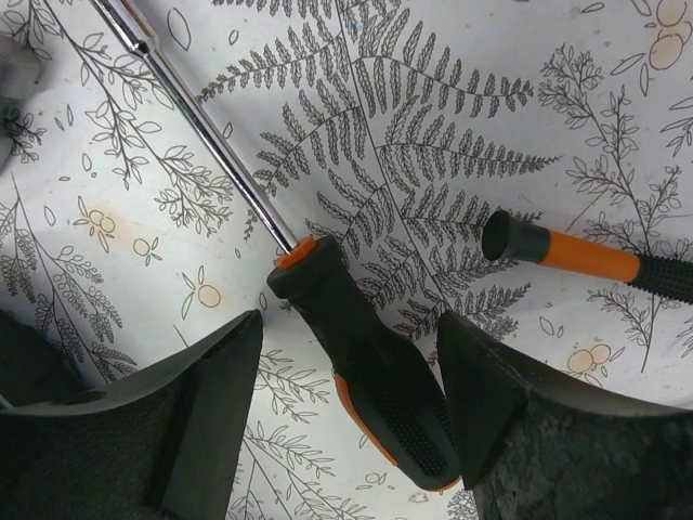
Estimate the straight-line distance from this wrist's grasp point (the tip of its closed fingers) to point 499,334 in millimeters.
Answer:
56

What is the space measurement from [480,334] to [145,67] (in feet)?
0.40

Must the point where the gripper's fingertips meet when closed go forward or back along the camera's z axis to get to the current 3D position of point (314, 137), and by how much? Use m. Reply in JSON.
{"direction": "back", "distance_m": 0.021}

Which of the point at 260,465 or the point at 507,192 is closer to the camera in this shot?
the point at 507,192

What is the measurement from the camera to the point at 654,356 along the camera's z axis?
158 mm

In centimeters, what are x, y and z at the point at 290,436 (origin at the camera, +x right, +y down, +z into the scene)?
(-2.4, 7.0, 17.2)

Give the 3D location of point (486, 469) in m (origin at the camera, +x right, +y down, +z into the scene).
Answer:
(0.030, 0.045, 0.093)

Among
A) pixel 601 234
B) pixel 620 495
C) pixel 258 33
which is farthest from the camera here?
pixel 601 234

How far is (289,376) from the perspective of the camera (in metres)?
0.16

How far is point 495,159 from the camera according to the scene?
13.1 cm

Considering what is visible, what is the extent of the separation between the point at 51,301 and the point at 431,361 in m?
0.14

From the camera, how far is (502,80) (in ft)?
0.40

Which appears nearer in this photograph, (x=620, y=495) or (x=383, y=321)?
(x=620, y=495)

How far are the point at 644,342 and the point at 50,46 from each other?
0.714 feet

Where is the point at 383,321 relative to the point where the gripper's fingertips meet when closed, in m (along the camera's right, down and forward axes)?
(0.013, 0.002, 0.003)

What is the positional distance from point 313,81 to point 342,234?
0.05 m

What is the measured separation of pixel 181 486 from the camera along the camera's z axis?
3.12 inches

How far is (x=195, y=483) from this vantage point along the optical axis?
0.09 metres

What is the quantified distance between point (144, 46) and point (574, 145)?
0.13 metres

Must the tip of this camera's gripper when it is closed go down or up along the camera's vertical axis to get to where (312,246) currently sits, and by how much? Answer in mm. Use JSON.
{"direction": "up", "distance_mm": 24}

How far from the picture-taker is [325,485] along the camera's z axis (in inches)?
7.17

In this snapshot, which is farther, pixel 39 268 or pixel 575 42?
pixel 39 268

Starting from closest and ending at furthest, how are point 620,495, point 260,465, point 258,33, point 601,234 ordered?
point 620,495 → point 258,33 → point 601,234 → point 260,465

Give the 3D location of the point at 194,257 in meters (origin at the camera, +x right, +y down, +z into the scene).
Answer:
(-0.053, -0.003, 0.143)

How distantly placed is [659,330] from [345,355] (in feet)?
0.39

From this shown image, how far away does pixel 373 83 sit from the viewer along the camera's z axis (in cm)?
12.3

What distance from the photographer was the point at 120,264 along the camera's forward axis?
144 millimetres
